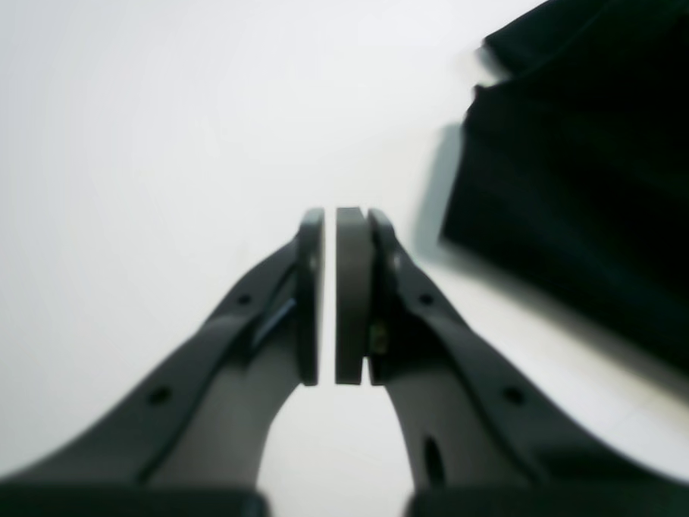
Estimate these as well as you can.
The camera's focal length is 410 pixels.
Any idea how far the shirt seen at [643, 180] is from the spot at [126, 33] (mm)? Answer: Between the shirt seen at [643, 180] and the spot at [126, 33], the distance is 370 mm.
I'm trying to tell which is farther from the camera, the spot at [3, 467] or the spot at [493, 243]. Answer: Comparing how far the spot at [3, 467] and the spot at [493, 243] are from the camera, the farther is the spot at [3, 467].
The spot at [126, 33] further away than the shirt seen at [643, 180]? Yes or no? Answer: Yes.
